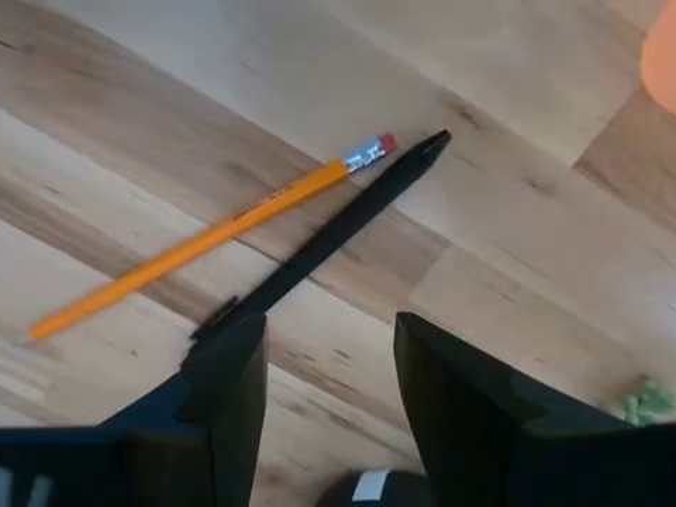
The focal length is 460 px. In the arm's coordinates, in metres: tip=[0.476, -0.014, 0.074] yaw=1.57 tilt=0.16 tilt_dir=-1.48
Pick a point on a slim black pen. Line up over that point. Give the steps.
Slim black pen: at (318, 241)
Spot straight below the gripper: (351, 236)
Gap right in the picture ≈ -0.013 m
Gap up in the picture ≈ -0.003 m
Picture right, in the arm's axes = (cos(yaw), sin(yaw)) = (cos(1.57), sin(1.57)) = (0.001, 1.000)
Picture up, in the arm's axes = (-sin(yaw), cos(yaw)) = (-1.000, 0.001)
Move = gap right × picture right + gap up × picture up = -0.013 × (0.001, 1.000) + (-0.003) × (-1.000, 0.001) = (0.003, -0.013) m
Target = tip + move = (0.476, -0.014) + (0.003, -0.013) = (0.479, -0.027) m
Distance to move = √(0.003² + (-0.013)²) = 0.013 m
Lined up already (within 0.02 m)? 0.013 < 0.02, so yes
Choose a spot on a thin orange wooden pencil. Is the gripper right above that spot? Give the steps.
Thin orange wooden pencil: at (192, 247)
Spot straight below the gripper: (351, 236)
Gap right in the picture ≈ -0.064 m
Gap up in the picture ≈ -0.007 m
Picture right, in the arm's axes = (cos(yaw), sin(yaw)) = (cos(1.57), sin(1.57)) = (0.001, 1.000)
Picture up, in the arm's axes = (-sin(yaw), cos(yaw)) = (-1.000, 0.001)
Move = gap right × picture right + gap up × picture up = -0.064 × (0.001, 1.000) + (-0.007) × (-1.000, 0.001) = (0.007, -0.064) m
Target = tip + move = (0.476, -0.014) + (0.007, -0.064) = (0.483, -0.078) m
Distance to move = √(0.007² + (-0.064)²) = 0.064 m
Lined up (within 0.02 m)? 0.064 ≥ 0.02, so no
